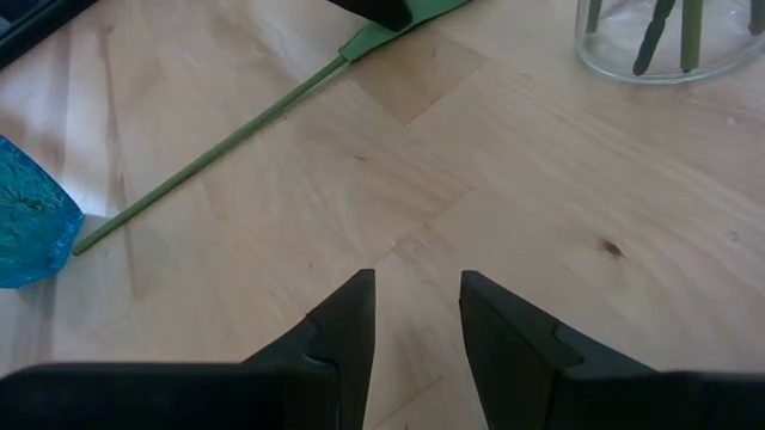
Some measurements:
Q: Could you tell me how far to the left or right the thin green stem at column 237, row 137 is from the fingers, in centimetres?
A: Estimate: 8.9 cm to the left.
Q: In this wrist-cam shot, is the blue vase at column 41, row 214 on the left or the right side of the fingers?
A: It's left for the blue vase at column 41, row 214.
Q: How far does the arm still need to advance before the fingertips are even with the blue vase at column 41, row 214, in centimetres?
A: Roughly 8.9 cm ahead of the tips.
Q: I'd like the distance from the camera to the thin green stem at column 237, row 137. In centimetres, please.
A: The depth is 20.8 cm.
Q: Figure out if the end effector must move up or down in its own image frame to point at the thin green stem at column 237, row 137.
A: Head up to aim at the thin green stem at column 237, row 137.
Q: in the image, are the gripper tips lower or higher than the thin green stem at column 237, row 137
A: In the image, the gripper tips appear lower than the thin green stem at column 237, row 137.
